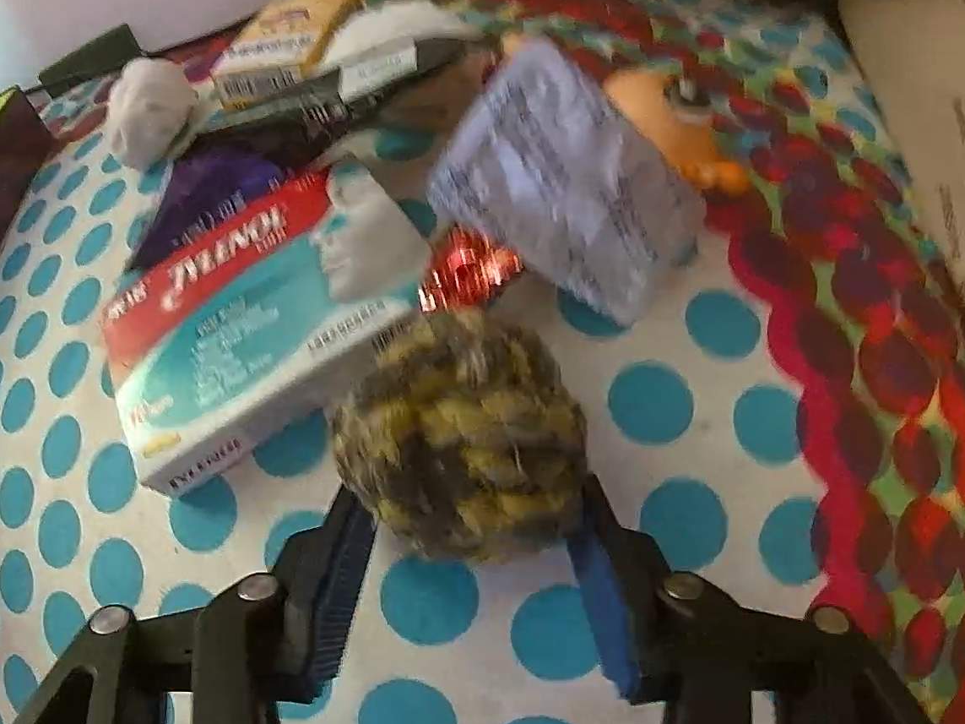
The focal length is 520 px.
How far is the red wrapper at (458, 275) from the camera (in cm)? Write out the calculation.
Actual size: about 1.8 cm
Edge pixels: (430, 264), (501, 292)
Apparent size = sqrt((501 - 430)^2 + (292 - 264)^2) = 76 px
Distance from the camera = focal length * actual size / apparent size = 520 * 1.8 / 76 = 12.3 cm
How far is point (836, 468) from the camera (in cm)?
11.9
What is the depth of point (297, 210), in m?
0.15
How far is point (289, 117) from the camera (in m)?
0.14
